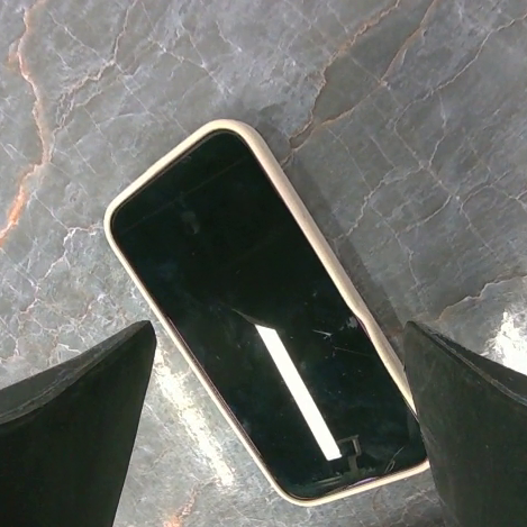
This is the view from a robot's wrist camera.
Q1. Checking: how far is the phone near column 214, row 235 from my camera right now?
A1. 16.4cm

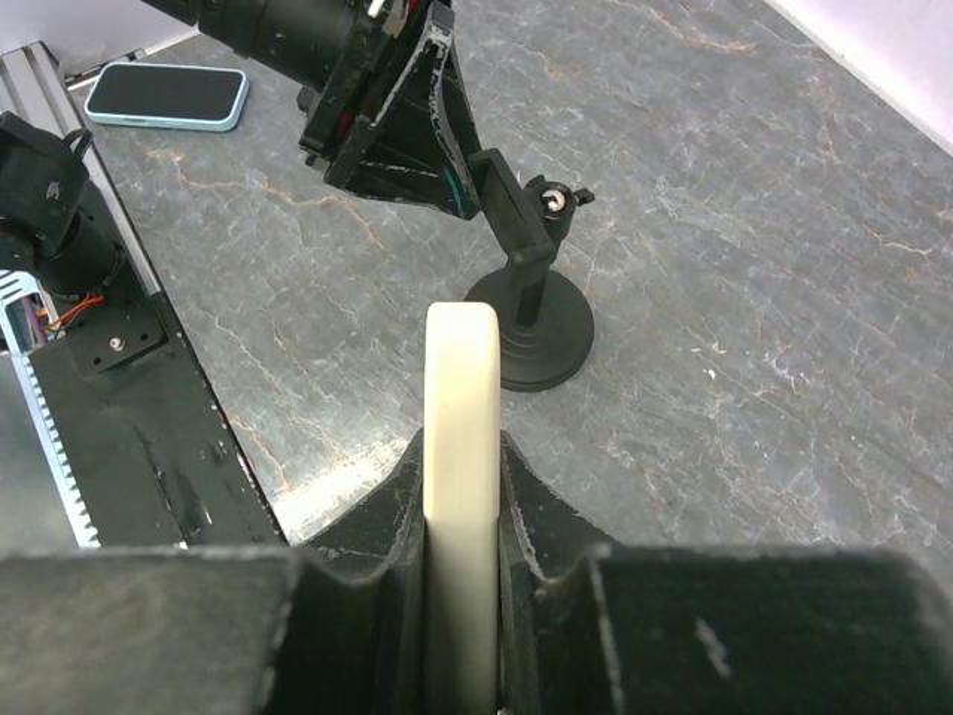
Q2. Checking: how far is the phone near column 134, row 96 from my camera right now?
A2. 58.0cm

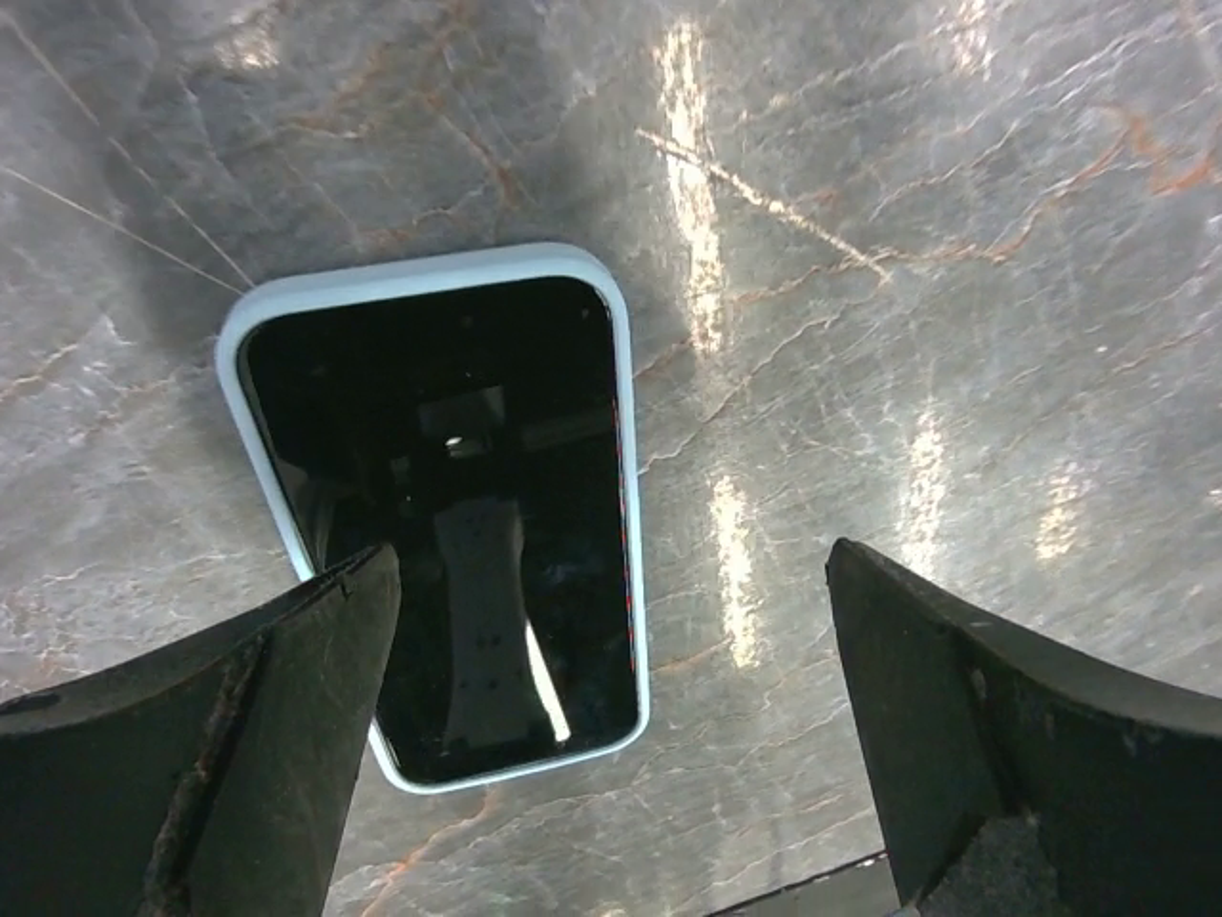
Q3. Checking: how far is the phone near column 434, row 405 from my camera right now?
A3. 14.6cm

